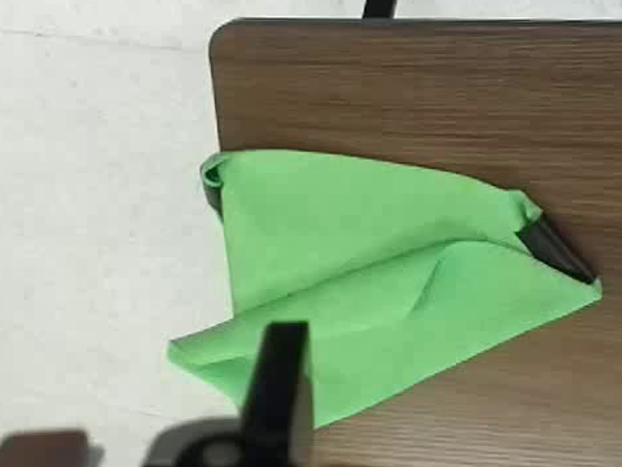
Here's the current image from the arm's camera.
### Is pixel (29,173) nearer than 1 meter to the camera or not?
no

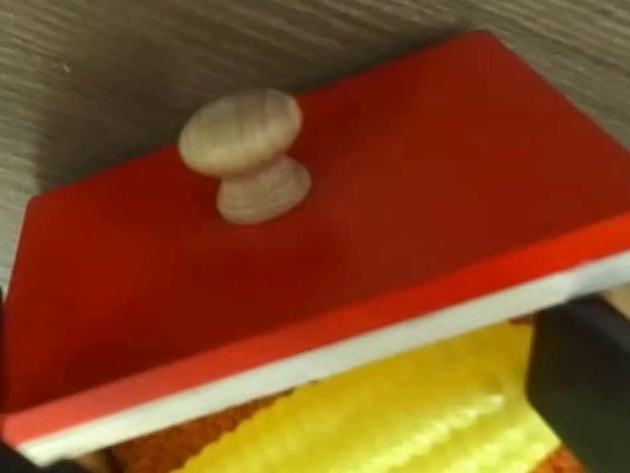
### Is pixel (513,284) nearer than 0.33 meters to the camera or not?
yes

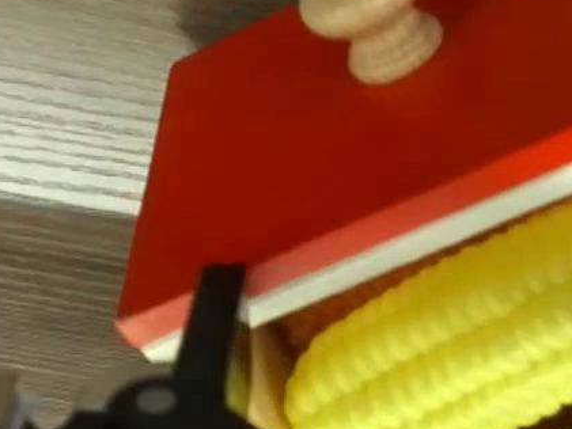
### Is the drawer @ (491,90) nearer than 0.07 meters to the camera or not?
no

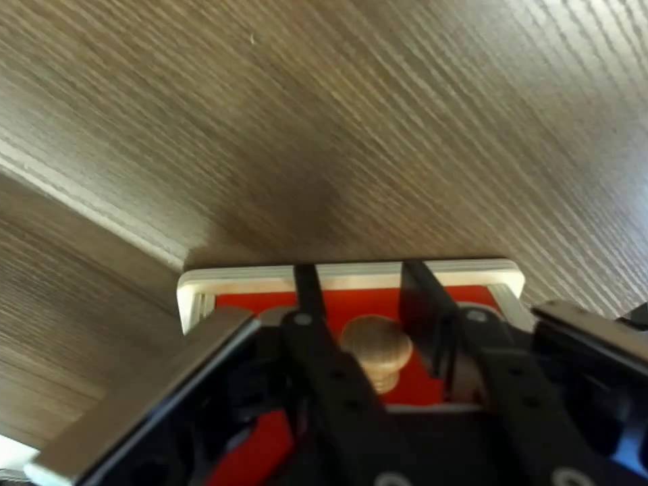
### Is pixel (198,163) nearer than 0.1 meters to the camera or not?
no

